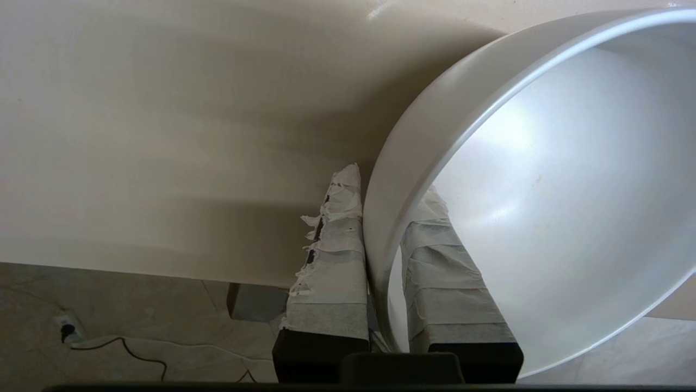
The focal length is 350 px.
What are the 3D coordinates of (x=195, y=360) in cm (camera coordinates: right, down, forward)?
(-68.7, 70.5, 155.7)

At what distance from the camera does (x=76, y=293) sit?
1283 millimetres

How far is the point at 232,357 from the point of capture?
158.0cm

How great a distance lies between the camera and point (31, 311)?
1.297 meters

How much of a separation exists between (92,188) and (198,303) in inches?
54.48

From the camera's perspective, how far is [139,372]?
1.551m

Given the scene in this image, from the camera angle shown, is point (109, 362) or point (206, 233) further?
point (109, 362)

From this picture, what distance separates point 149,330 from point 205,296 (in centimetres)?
30.0

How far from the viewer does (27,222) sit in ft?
0.514

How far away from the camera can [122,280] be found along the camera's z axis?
4.176 ft

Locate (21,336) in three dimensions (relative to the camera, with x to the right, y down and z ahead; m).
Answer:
(-1.272, 0.524, 1.354)

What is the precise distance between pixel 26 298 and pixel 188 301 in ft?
1.815

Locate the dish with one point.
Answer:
[544,179]

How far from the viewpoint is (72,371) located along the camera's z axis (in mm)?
1500

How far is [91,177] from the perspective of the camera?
0.152m

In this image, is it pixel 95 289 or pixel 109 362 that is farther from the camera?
pixel 109 362

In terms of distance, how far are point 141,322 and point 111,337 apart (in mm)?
154
